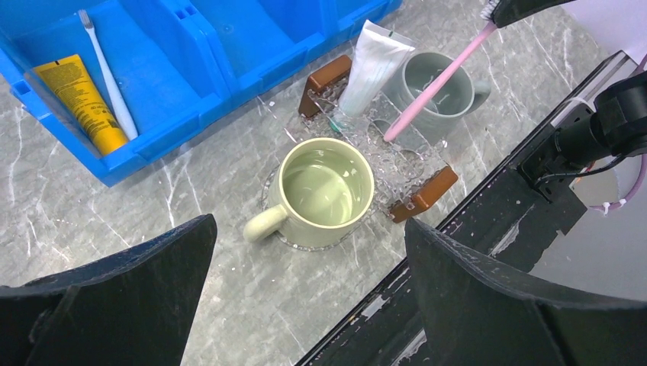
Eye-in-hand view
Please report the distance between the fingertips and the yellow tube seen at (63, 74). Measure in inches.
14.9
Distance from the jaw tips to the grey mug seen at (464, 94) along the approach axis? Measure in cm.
25.5
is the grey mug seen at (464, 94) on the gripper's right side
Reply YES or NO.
YES
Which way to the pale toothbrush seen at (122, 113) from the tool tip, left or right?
left
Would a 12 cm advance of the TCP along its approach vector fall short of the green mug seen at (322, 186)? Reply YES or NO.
YES
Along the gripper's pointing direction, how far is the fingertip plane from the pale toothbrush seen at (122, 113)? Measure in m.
0.209
